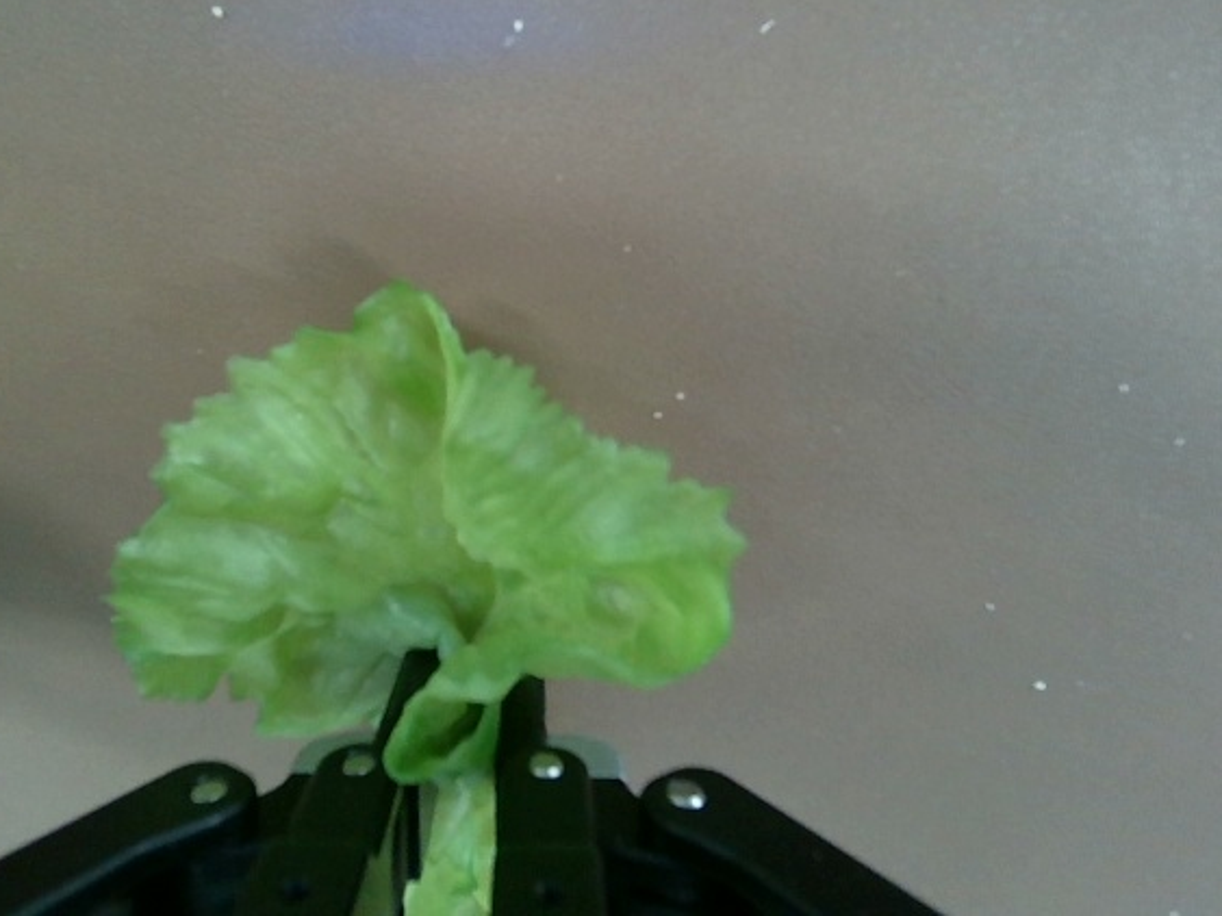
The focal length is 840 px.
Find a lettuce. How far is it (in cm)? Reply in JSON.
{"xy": [419, 537], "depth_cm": 14.1}
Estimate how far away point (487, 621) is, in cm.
14.0
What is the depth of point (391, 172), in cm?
13.1
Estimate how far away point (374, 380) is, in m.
0.137
